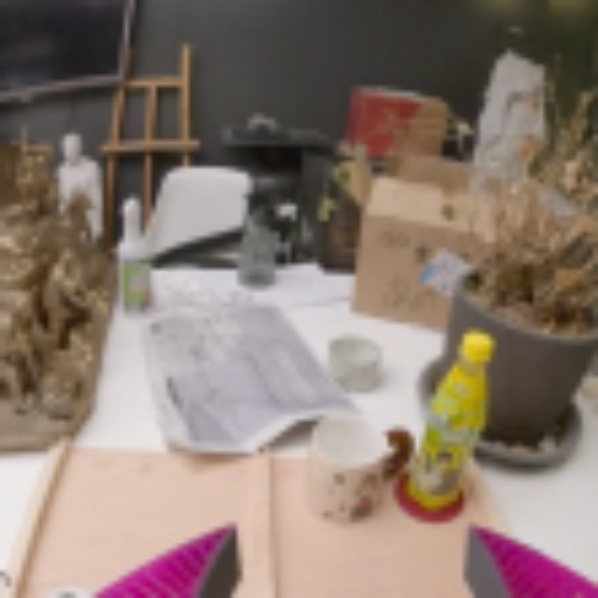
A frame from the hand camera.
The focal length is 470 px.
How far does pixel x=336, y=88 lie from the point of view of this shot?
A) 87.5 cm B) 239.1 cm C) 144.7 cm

B)

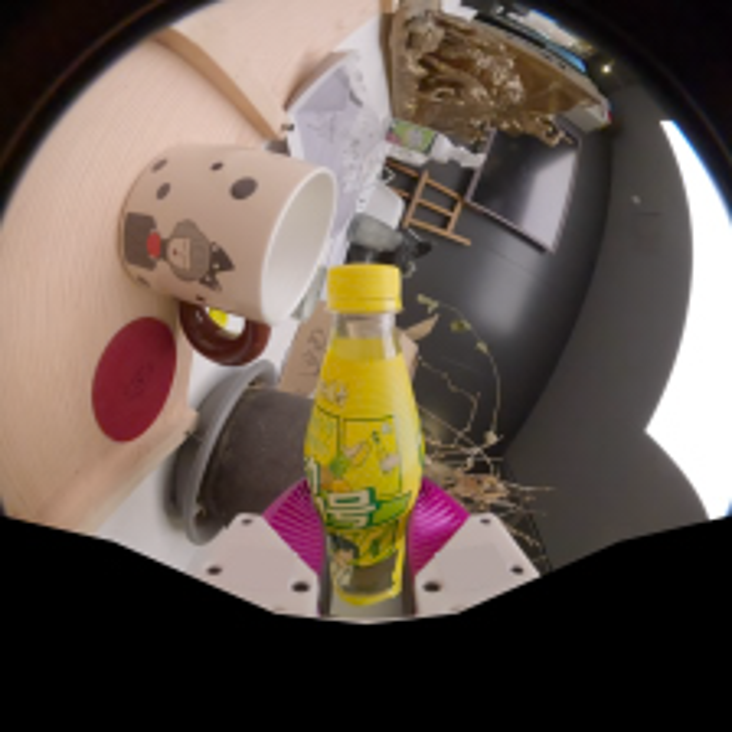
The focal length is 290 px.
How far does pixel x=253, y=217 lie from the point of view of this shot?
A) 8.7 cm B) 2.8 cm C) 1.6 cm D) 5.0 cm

A)

